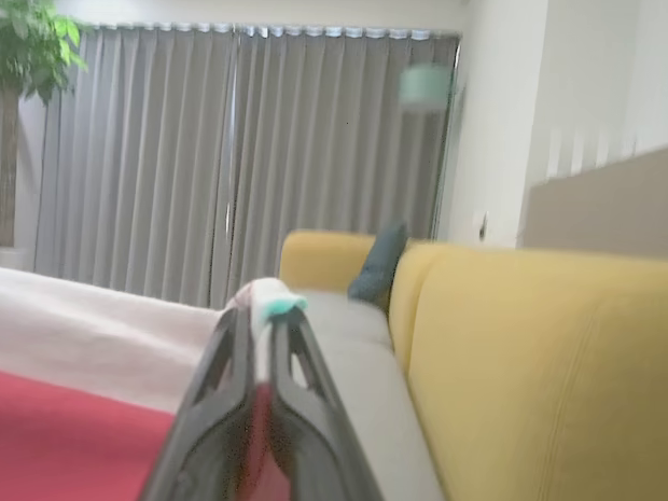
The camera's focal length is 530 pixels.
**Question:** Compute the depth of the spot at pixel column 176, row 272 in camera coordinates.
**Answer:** Approximately 398cm.

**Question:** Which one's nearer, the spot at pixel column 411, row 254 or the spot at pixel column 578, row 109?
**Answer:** The spot at pixel column 578, row 109.

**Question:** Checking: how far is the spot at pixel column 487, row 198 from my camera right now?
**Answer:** Approximately 239cm.

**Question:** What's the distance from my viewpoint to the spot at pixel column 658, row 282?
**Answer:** Approximately 55cm.

